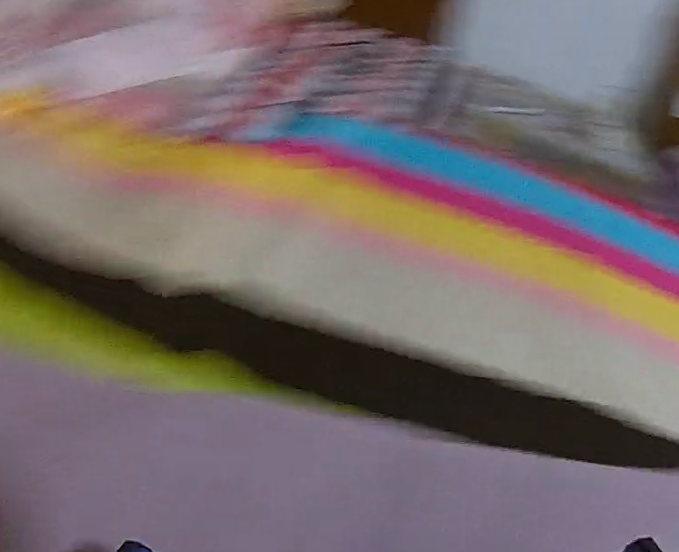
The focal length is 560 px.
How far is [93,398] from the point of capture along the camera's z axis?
6.17 inches

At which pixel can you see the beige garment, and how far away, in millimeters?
[393,305], 236 millimeters

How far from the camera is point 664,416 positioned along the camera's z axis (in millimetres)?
213

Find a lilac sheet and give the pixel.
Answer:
(393, 503)

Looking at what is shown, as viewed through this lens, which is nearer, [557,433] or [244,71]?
[557,433]

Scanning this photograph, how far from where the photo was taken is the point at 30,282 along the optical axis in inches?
8.11

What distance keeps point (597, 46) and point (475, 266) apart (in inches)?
51.19

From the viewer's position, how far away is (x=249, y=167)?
0.311 metres

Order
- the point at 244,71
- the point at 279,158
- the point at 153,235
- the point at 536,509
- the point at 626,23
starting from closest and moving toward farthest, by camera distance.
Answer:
the point at 536,509 < the point at 153,235 < the point at 279,158 < the point at 244,71 < the point at 626,23

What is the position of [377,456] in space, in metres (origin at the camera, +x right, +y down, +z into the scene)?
(0.011, 0.052, 0.156)

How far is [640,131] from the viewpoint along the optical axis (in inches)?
52.48

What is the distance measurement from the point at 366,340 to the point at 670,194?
1.191 meters

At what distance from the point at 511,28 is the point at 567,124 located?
1.072ft

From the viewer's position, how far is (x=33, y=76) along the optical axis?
2.207 ft

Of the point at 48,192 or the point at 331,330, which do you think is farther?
the point at 48,192

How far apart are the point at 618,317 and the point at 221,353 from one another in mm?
201

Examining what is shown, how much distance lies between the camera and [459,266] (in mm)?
269

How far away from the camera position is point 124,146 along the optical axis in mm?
318

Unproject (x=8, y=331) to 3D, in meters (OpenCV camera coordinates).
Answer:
(-0.124, 0.015, 0.181)
